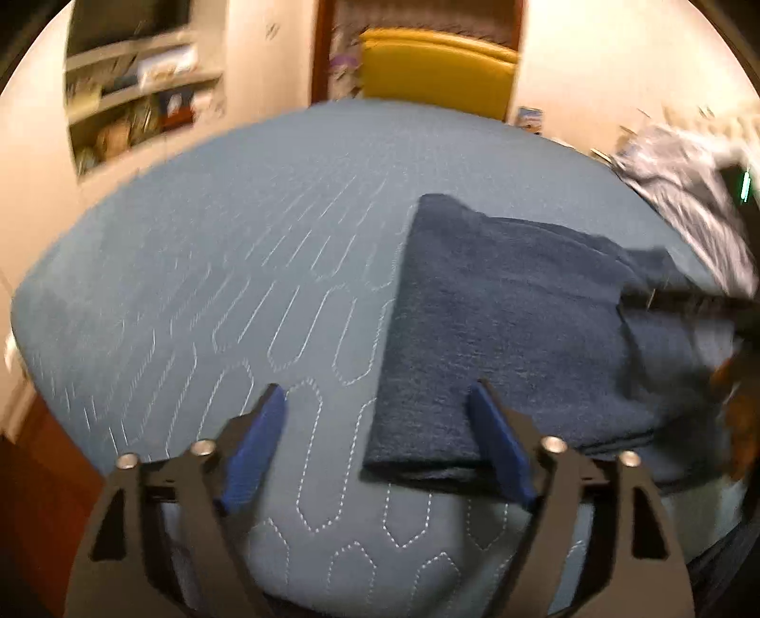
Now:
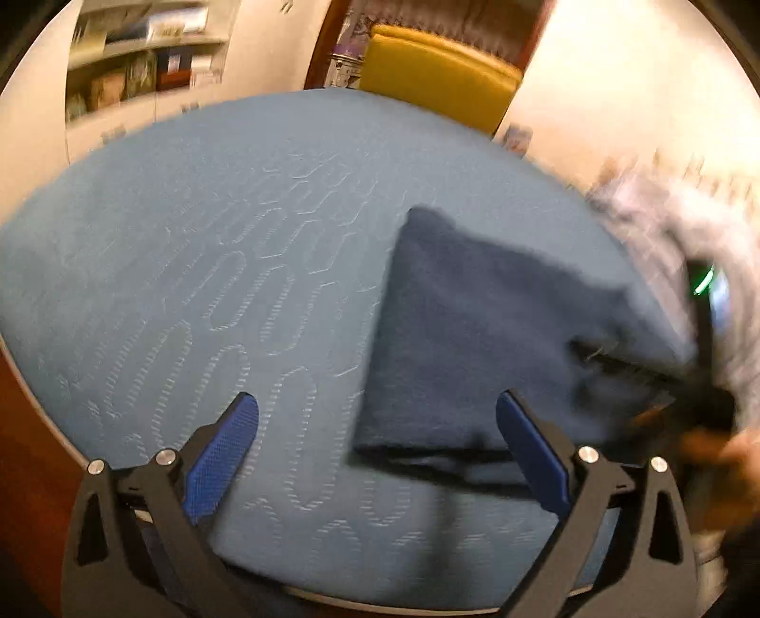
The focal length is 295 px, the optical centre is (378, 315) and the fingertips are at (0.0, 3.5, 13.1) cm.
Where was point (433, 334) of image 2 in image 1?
[451, 325]
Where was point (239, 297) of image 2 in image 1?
[243, 315]
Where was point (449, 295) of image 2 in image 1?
[467, 281]
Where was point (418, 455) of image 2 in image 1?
[435, 467]
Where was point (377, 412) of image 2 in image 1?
[386, 423]
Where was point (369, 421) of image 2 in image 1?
[378, 434]
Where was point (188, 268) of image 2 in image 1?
[194, 293]
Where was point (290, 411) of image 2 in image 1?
[297, 427]
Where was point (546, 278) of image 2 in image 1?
[574, 247]
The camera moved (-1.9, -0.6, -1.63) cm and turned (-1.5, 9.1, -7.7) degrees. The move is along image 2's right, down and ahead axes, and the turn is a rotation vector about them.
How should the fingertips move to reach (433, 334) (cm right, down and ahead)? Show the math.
Match in image 1: (451, 325)
Lens distortion: small
Corrected for the turn = (451, 325) rotated by (1.5, -9.1, 7.7) degrees = (401, 323)
Shift in x = 401 − 433 = -32 px
Pixels from centre = 401 − 378 = 23 px
Depth = (focal length × move right − pixels from centre × move ahead) / shift = (295 × (-1.9) − 23 × (-1.63)) / (-32) = (-560.5 − (-37.49)) / (-32) = -523.01 / (-32) = 16.3 cm
Right of the camera = (x − centre x) × depth / focal length = (433 − 378) × 16.3 / 295 = 3.0 cm
Down from the camera = (y − centre y) × depth / focal length = (334 − 315) × 16.3 / 295 = 1.0 cm
From the fingertips = (right, down, depth) − fingertips = (3.0, 1.0, 16.3) − (0.0, 3.5, 13.1) = (3.0, -2.5, 3.2) cm
Would closing now pinch that exact spot? no
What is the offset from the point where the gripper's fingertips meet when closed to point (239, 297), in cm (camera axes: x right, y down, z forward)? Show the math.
Match in image 1: (243, 315)
Lens distortion: small
Corrected for the turn = (243, 315) rotated by (1.5, -9.1, 7.7) degrees = (183, 284)
Shift in x = 183 − 239 = -56 px
Pixels from centre = 183 − 378 = -195 px
Depth = (focal length × move right − pixels from centre × move ahead) / shift = (295 × (-1.9) − (-195) × (-1.63)) / (-56) = (-560.5 − 317.85) / (-56) = -878.35 / (-56) = 15.7 cm
Right of the camera ≈ -8.1 cm
Down from the camera ≈ -1.0 cm
From the fingertips = (right, down, depth) − fingertips = (-8.1, -1.0, 15.7) − (0.0, 3.5, 13.1) = (-8.1, -4.5, 2.6) cm
Would closing now pinch that exact spot? no
